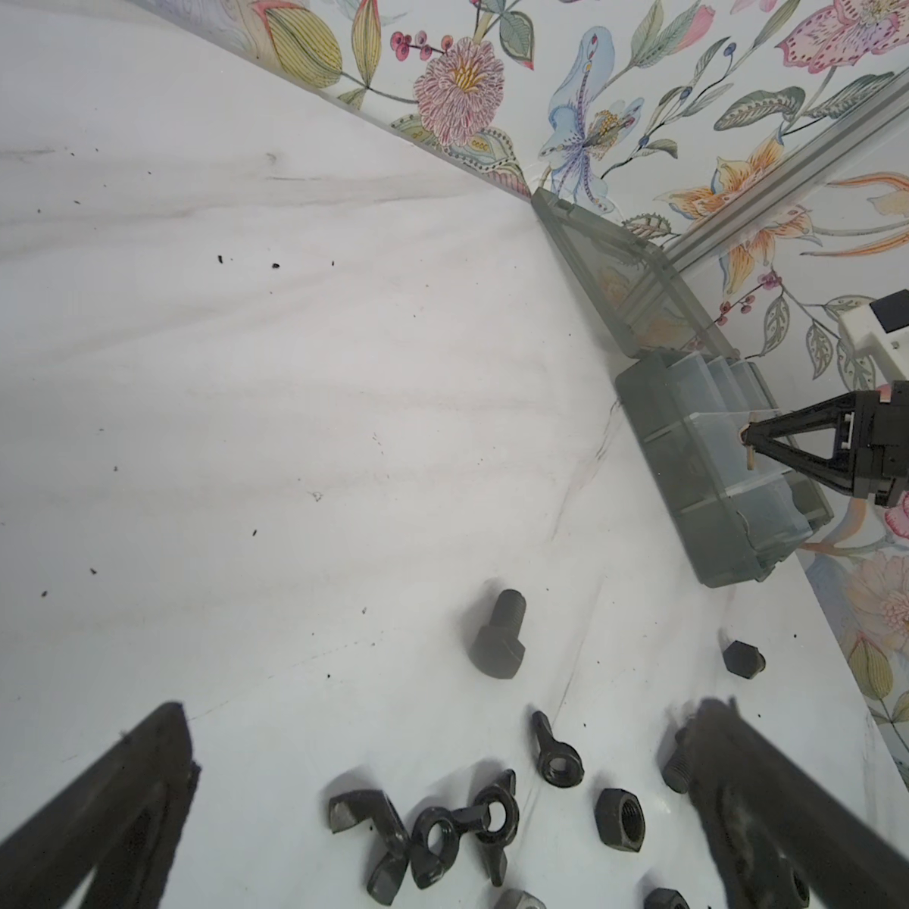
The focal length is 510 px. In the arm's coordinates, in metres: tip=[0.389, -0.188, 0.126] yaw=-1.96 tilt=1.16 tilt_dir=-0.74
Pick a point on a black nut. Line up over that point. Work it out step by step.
Black nut: pixel (620, 819)
Going straight down, the gripper lands at: (225, 766)
Offset right in the picture ≈ 0.196 m
Offset up in the picture ≈ -0.019 m
Picture right, in the arm's axes = (cos(yaw), sin(yaw)) = (cos(-1.96), sin(-1.96)) = (-0.379, -0.925)
Picture up, in the arm's axes = (-sin(yaw), cos(yaw)) = (0.925, -0.379)
Move = offset right × picture right + offset up × picture up = 0.196 × (-0.379, -0.925) + (-0.019) × (0.925, -0.379) = (-0.092, -0.174) m
New position = tip + move = (0.389, -0.188) + (-0.092, -0.174) = (0.297, -0.362) m
Length of the move = √((-0.092)² + (-0.174)²) = 0.197 m
Lined up to begin with (within 0.02 m)? 0.197 ≥ 0.02, so no
